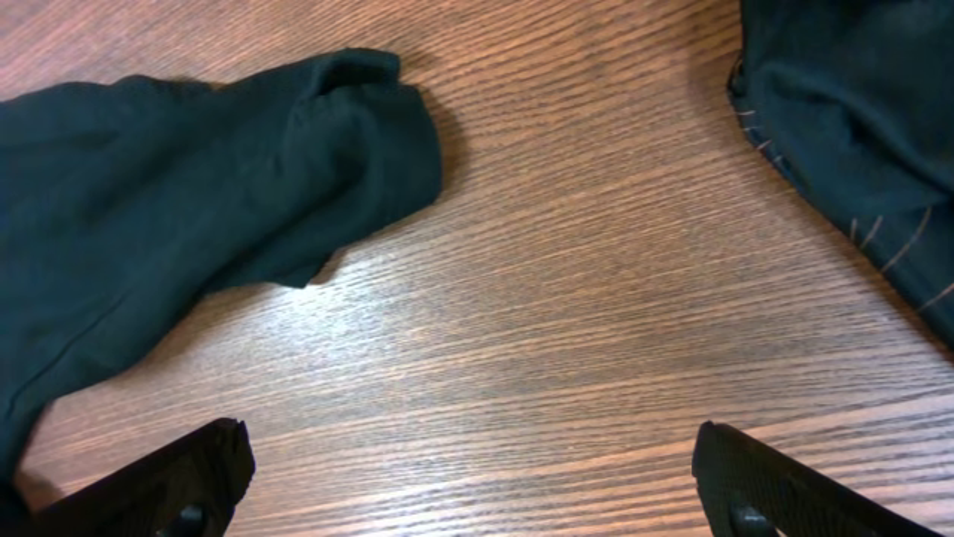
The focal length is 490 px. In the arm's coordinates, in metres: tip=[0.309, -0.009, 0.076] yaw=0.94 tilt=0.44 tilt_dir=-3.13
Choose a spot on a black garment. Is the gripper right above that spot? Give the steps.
Black garment: at (842, 76)
Going straight down, the gripper lands at: (538, 342)
Error right in the picture: about 0.082 m
Error up in the picture: about 0.082 m
Picture right, in the arm's axes = (cos(yaw), sin(yaw)) = (cos(0.94), sin(0.94)) = (0.590, 0.808)
Picture up, in the arm's axes = (-sin(yaw), cos(yaw)) = (-0.808, 0.590)
Move = error right * picture right + error up * picture up = 0.082 * (0.590, 0.808) + 0.082 * (-0.808, 0.590) = (-0.018, 0.115) m
Goal = tip + move = (0.309, -0.009) + (-0.018, 0.115) = (0.291, 0.106) m
Length of the move = sqrt((-0.018)^2 + 0.115^2) = 0.116 m
Lined up (within 0.02 m)? 0.116 >= 0.02, so no
